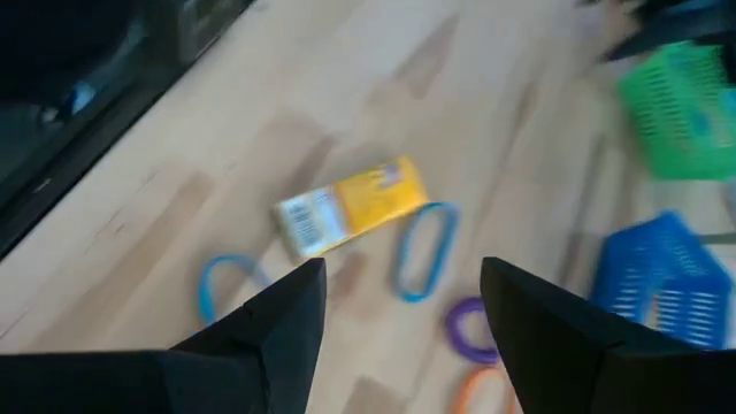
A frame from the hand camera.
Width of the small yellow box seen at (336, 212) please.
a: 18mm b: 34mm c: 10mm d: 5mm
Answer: b
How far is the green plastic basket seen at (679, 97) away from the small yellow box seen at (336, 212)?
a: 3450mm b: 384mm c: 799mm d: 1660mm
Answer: b
